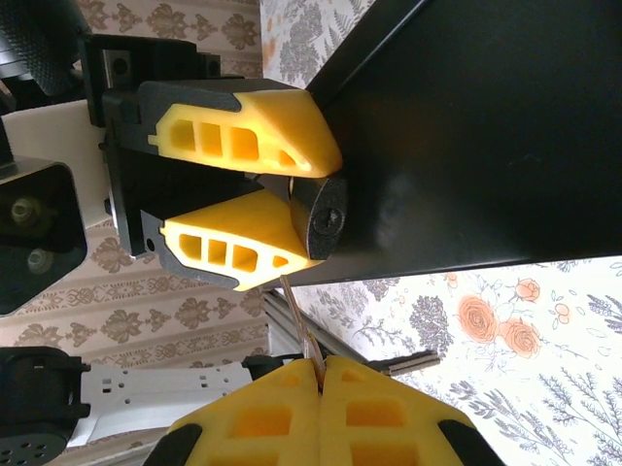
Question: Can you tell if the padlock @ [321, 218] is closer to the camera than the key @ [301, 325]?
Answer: Nope

